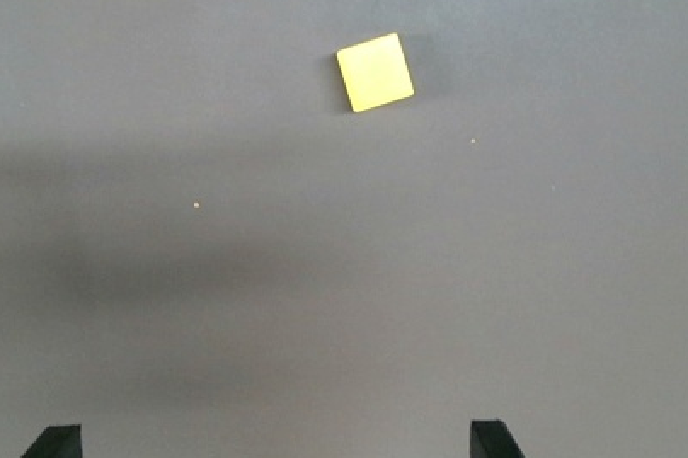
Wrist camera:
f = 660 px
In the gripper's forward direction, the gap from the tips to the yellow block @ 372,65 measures 35 cm.
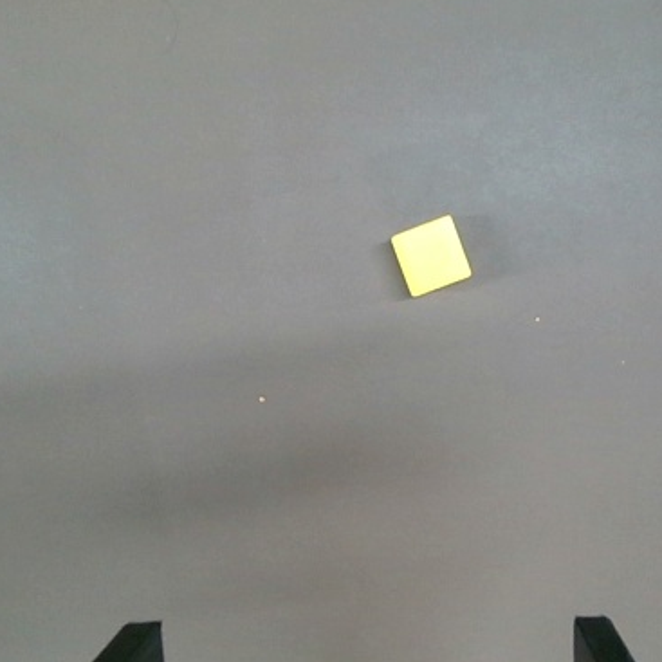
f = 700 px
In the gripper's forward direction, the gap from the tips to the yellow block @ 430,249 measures 38 cm.
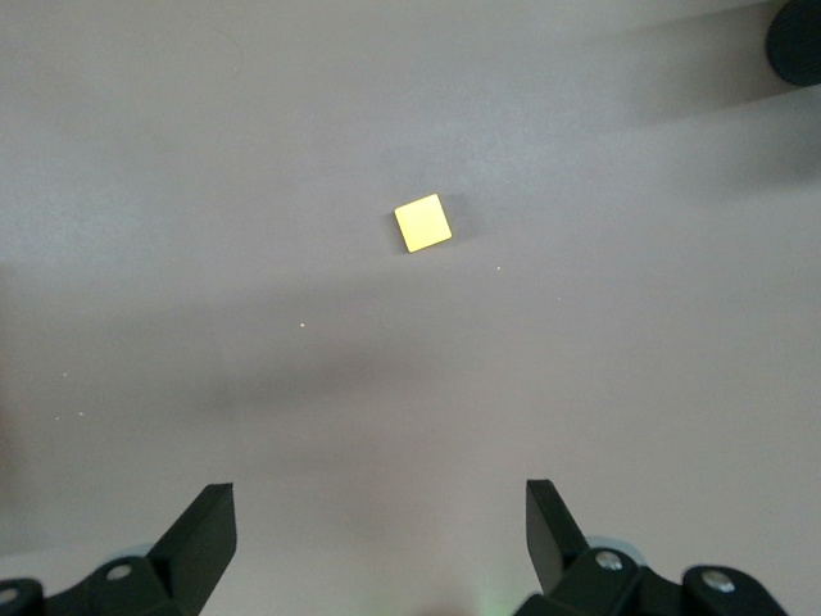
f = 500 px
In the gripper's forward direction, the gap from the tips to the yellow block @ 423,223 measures 38 cm.
